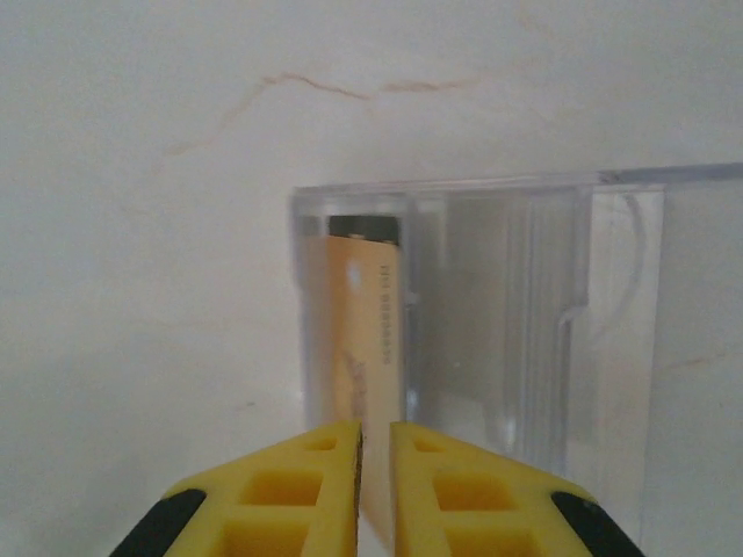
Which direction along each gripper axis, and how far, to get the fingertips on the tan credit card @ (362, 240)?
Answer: 3 mm left; 30 mm up; 36 mm forward.
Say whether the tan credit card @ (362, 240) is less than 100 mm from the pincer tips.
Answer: Yes.
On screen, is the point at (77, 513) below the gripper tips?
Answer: Yes.
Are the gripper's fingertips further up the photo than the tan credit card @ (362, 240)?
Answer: No.
